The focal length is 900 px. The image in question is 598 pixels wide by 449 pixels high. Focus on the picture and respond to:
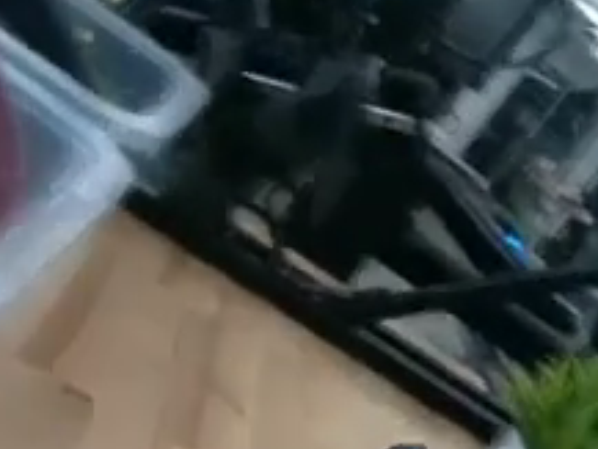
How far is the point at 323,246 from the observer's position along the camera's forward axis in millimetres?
856

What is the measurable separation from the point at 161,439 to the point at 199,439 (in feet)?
0.08

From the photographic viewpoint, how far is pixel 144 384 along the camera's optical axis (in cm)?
49.2

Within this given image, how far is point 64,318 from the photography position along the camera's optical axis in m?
0.51

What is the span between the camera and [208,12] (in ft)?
2.03

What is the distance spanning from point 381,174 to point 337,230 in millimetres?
66

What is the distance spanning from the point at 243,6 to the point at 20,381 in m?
0.29

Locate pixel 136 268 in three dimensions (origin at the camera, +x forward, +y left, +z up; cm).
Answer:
(61.8, 10.1, -3.1)

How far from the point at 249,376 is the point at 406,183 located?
33.8 cm

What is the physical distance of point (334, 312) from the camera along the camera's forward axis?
71.8cm

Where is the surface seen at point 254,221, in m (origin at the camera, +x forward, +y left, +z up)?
(0.734, 0.031, 0.001)

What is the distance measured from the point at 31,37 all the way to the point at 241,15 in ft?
0.72

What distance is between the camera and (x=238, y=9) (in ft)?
2.00

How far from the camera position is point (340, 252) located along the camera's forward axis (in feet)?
2.81

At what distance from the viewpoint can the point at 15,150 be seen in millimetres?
224

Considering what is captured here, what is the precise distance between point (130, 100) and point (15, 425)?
15.1 centimetres

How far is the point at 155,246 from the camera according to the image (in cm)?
67.1

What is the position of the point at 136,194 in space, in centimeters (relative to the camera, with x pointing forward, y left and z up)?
(70.5, 11.4, 2.0)
